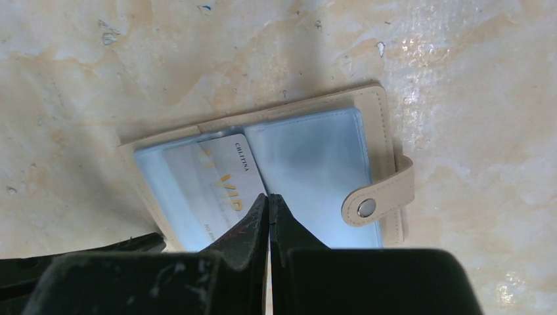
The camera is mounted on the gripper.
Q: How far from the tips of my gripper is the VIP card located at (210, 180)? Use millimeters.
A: Approximately 49 mm
